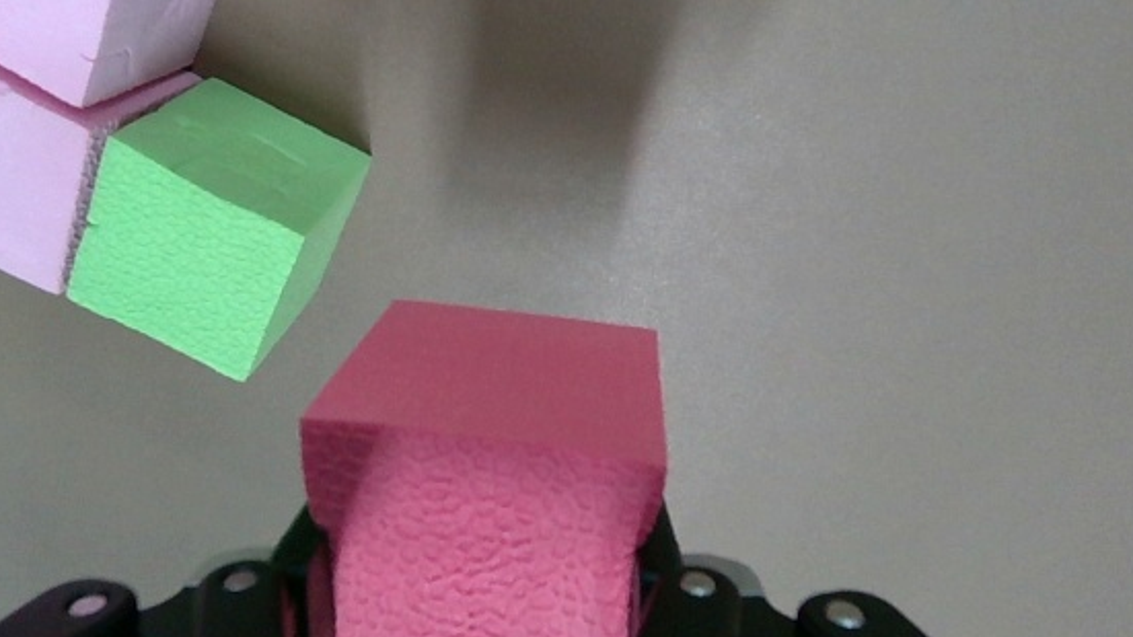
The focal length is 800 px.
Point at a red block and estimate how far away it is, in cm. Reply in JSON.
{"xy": [484, 414], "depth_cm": 13.2}
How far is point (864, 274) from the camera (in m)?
0.265
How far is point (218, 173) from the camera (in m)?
0.225
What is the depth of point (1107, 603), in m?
0.310
